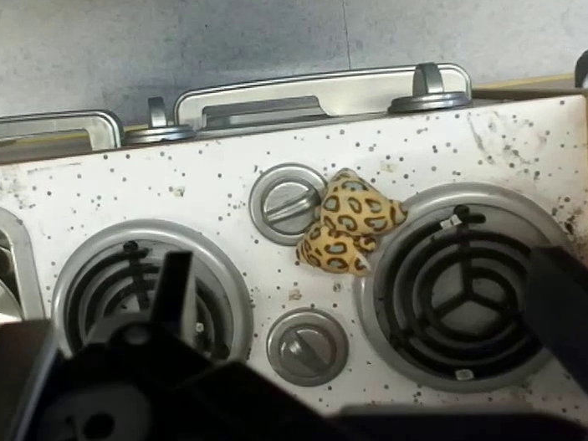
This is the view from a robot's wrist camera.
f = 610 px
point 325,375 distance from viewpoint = 39 centimeters
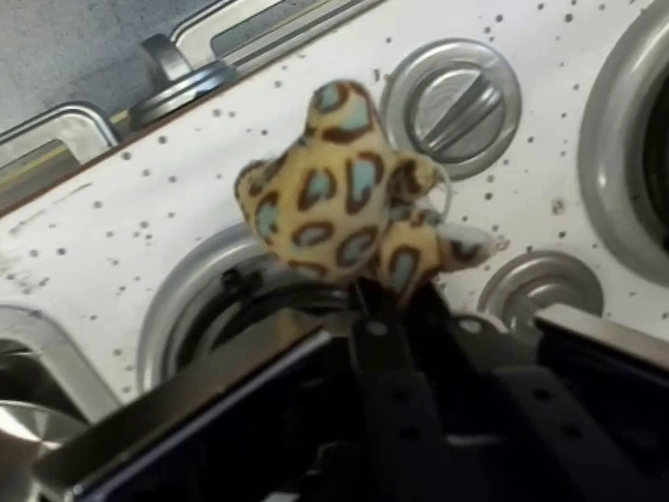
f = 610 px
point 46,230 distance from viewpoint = 22 centimeters
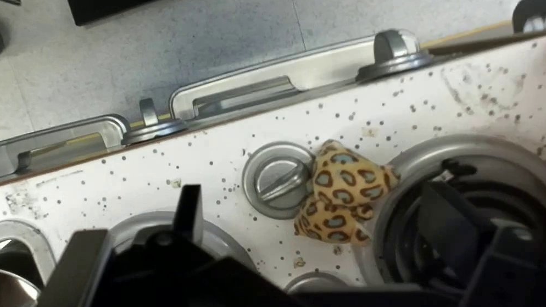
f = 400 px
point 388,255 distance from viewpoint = 25 centimeters
